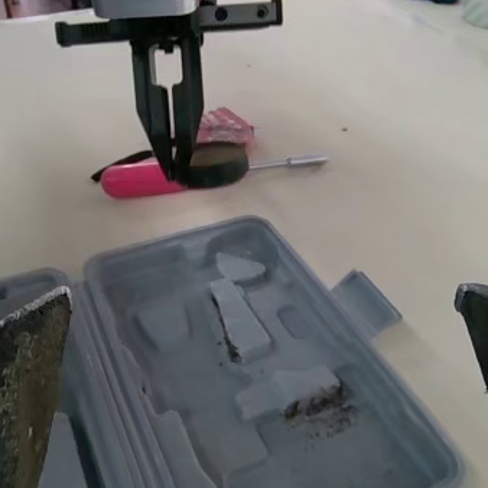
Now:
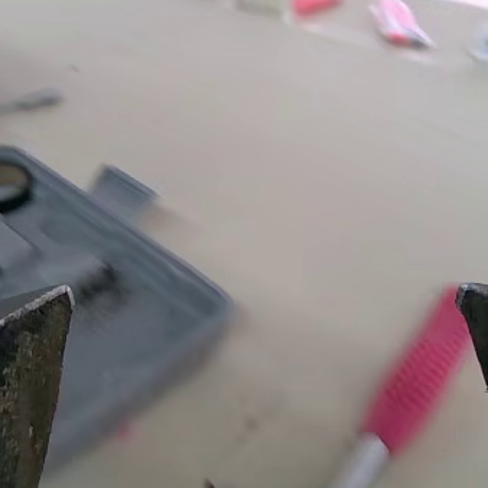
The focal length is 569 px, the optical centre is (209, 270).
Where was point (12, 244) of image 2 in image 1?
[251, 330]
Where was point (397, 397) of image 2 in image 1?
out of view
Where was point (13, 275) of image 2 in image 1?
[248, 363]
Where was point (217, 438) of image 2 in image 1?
out of view
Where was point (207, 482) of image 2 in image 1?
out of view
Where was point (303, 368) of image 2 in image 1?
out of view
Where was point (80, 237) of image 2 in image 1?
[317, 340]
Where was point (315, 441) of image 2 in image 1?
out of view
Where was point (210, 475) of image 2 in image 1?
out of view
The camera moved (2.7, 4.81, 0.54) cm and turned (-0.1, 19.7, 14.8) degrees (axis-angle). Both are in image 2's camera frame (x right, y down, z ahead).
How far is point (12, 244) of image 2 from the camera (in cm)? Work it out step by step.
Match in image 1: (251, 330)
Lens distortion: small
Corrected for the turn = (251, 330) rotated by (0.1, -19.7, -14.8) degrees = (68, 344)
Parallax in y = 344 - 244 = 100 px
Pixels from centre = 344 - 270 = 74 px
Depth = (focal length × move down - pixels from centre × move ahead) / parallax = (569 × 4.81 - 74 × 0.54) / 100 = (2736.89 - 39.96) / 100 = 2696.93 / 100 = 27.0 cm
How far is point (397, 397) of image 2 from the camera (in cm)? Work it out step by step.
Match in image 1: out of view, so can't triangulate
Depth by eye ≈ 21.4 cm
